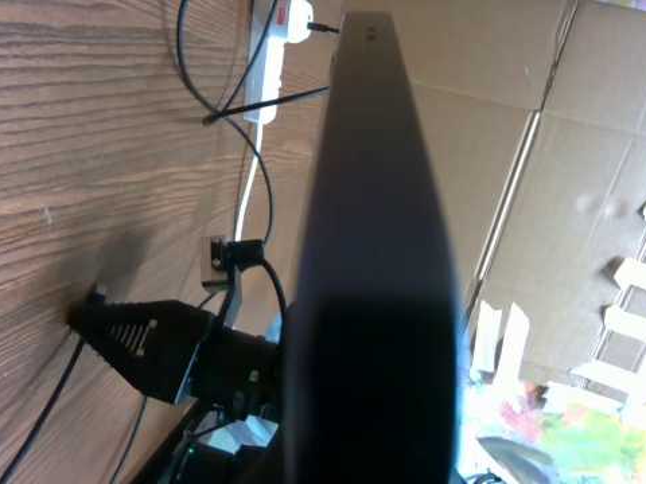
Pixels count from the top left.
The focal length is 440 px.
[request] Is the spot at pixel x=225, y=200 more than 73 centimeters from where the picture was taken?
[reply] No
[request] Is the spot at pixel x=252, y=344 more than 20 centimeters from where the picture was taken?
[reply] Yes
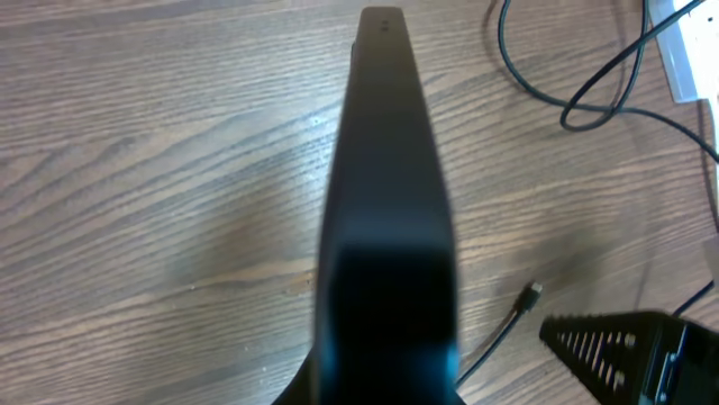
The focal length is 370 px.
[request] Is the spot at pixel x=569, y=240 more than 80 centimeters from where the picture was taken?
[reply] No
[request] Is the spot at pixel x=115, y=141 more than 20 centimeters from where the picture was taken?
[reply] Yes
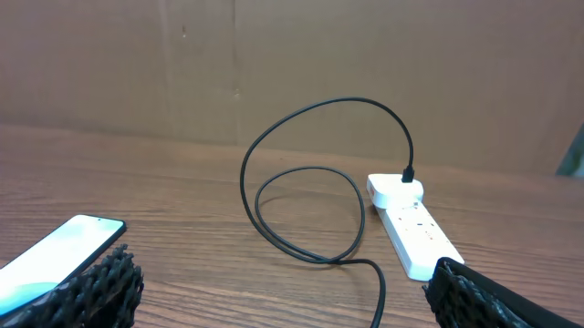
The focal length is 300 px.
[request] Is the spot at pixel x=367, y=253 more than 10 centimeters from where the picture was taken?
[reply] Yes
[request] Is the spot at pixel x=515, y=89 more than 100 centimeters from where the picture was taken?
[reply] No
